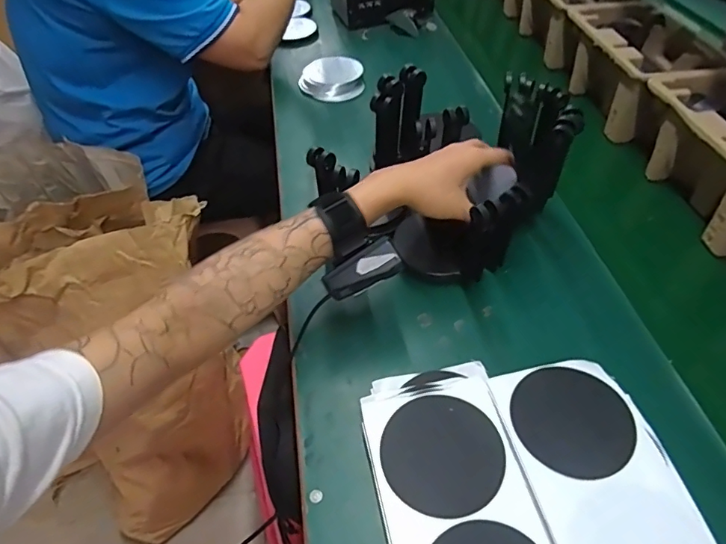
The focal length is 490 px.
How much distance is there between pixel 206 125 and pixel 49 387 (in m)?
0.858

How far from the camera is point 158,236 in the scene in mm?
716

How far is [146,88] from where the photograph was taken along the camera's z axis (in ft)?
2.799

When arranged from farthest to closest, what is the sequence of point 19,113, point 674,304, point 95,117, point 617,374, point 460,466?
1. point 19,113
2. point 95,117
3. point 674,304
4. point 617,374
5. point 460,466

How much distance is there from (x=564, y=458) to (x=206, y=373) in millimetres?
627

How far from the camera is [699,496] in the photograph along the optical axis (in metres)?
0.437

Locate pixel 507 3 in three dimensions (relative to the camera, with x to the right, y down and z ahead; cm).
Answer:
(30.1, -56.1, 101.6)

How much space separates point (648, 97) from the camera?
0.626 meters

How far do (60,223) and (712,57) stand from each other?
0.998m

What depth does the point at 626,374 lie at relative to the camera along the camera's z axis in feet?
1.634

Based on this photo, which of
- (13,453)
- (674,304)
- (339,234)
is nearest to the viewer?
(13,453)

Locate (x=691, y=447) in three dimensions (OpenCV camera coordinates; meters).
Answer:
(0.305, 0.163, 0.452)

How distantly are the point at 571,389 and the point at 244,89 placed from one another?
90.8cm

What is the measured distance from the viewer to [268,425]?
58.2 cm

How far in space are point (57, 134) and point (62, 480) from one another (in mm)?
771

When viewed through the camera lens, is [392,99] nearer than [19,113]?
Yes

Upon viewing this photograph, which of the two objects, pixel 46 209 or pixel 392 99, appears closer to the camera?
pixel 392 99

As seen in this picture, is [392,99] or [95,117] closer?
[392,99]

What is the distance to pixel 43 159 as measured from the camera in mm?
857

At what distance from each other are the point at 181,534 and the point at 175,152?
794 millimetres

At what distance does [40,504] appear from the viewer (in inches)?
39.71

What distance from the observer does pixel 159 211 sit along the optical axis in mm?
820

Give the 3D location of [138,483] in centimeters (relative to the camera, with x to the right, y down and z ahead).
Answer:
(-43.6, 41.0, 94.7)
